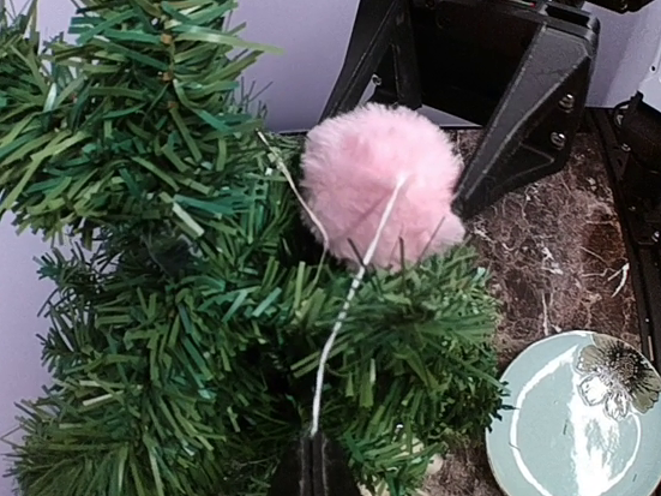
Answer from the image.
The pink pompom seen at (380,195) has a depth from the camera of 5 inches.
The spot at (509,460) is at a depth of 12 inches.
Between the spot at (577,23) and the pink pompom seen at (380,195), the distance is 5 inches.
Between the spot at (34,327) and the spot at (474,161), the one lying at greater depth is the spot at (34,327).
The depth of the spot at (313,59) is 28 inches.
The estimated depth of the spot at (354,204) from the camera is 5 inches.
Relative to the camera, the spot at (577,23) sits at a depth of 5 inches.
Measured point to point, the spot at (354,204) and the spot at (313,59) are 26 inches apart.
